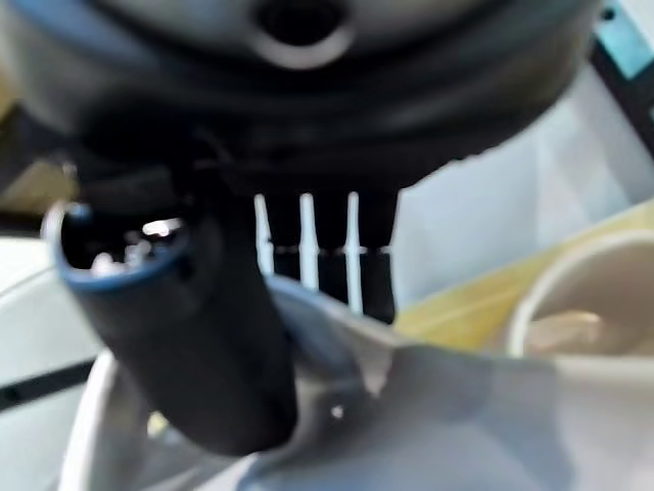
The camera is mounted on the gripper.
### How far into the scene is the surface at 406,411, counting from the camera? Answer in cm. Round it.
8 cm

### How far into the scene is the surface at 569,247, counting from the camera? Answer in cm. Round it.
23 cm

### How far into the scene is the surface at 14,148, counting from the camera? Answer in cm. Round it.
25 cm

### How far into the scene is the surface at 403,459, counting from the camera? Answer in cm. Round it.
7 cm

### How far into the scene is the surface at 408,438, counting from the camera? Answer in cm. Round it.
7 cm

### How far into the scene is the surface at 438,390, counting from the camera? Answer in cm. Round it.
8 cm

